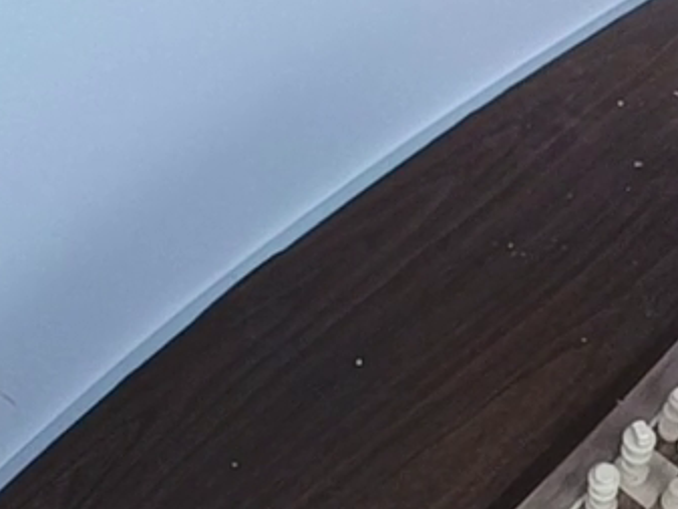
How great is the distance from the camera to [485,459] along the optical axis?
391 mm

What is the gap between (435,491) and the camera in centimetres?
38.7

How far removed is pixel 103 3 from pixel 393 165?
290 millimetres

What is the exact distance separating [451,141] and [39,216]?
350 mm

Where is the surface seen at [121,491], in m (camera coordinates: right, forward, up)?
(-0.161, 0.451, -0.163)

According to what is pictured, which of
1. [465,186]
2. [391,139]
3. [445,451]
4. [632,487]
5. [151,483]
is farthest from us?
[391,139]

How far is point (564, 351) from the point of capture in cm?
42.5

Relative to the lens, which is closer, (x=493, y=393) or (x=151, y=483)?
(x=493, y=393)

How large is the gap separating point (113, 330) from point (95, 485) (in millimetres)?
126

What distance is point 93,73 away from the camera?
1.403ft

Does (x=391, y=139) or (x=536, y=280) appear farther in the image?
(x=391, y=139)

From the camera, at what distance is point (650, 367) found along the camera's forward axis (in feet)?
1.304

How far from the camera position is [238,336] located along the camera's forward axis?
1.679 ft

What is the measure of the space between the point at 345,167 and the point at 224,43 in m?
0.171

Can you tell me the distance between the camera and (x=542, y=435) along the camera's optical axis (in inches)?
15.36

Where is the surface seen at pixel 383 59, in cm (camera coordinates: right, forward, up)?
(3.4, 56.6, 16.7)

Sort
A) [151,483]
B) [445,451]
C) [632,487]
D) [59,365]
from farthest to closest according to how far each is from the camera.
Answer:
[59,365], [151,483], [445,451], [632,487]

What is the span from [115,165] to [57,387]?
0.613 feet

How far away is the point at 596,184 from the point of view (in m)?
0.515

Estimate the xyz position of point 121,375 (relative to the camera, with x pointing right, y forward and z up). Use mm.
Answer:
(-177, 524, -92)

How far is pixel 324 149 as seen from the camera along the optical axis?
578mm

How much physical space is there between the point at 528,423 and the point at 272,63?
1.054ft
